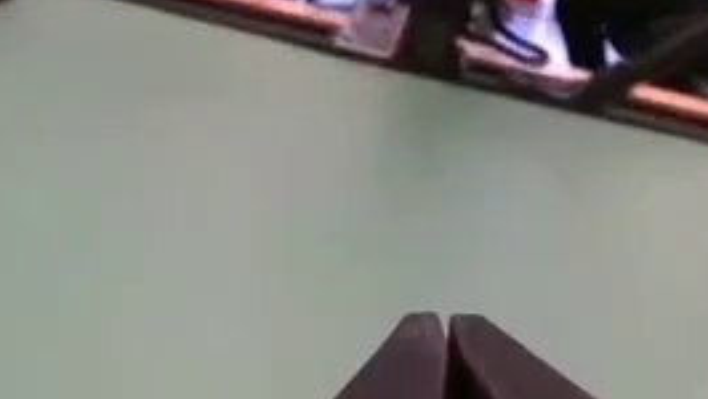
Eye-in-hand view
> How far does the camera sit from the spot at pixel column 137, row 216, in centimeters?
48.3 cm
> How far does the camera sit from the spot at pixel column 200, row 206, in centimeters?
50.7 cm
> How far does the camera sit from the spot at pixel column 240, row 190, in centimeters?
53.9 cm
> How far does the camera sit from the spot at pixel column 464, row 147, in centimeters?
67.7 cm
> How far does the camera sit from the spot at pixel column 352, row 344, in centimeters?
41.2 cm
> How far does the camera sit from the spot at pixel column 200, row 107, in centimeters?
64.5 cm
